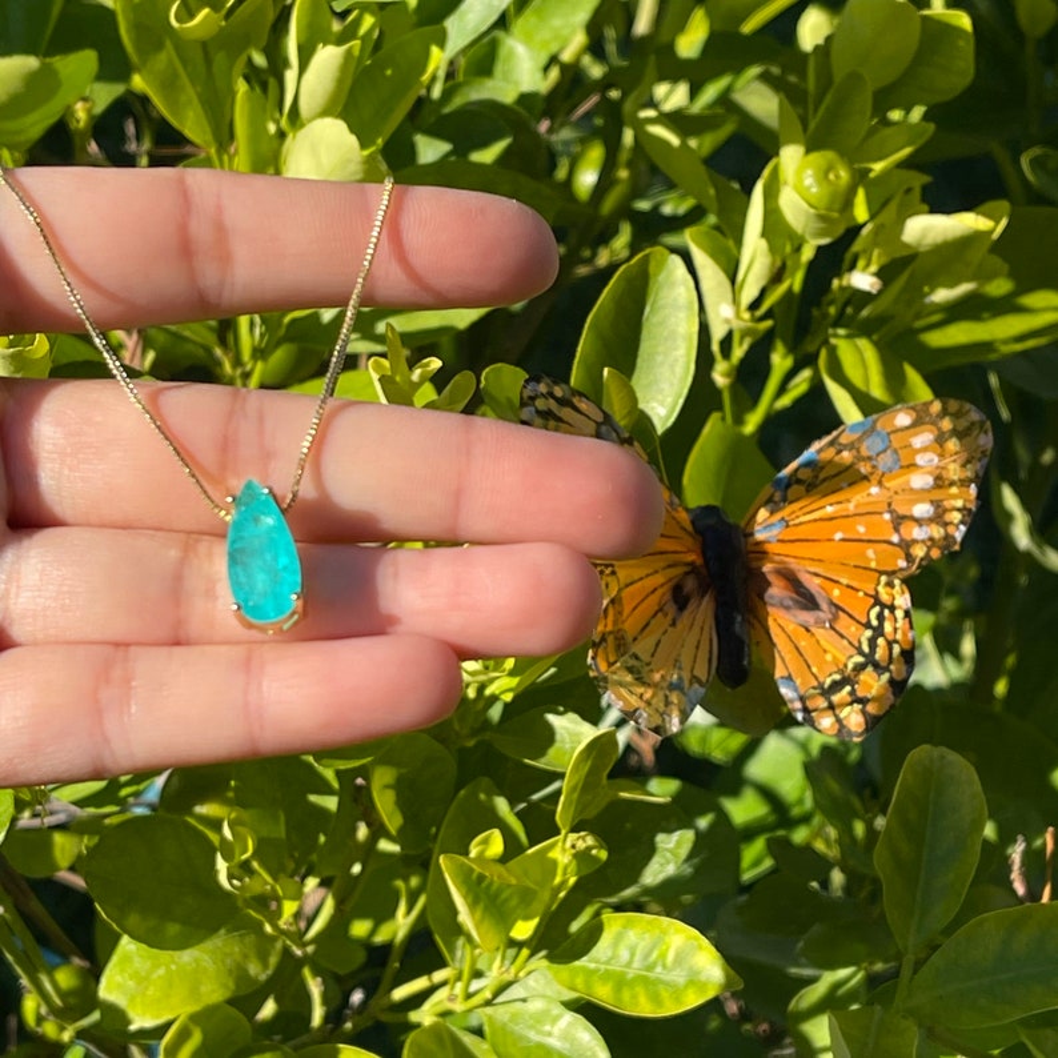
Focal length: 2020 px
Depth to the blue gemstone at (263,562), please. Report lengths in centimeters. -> Maybe 26.8 centimeters.
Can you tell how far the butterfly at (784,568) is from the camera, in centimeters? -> I'd estimate 30.0 centimeters.
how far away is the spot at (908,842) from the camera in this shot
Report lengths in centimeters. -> The camera is 27.0 centimeters from the spot at (908,842).
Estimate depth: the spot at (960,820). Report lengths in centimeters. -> The camera is 26.8 centimeters from the spot at (960,820).
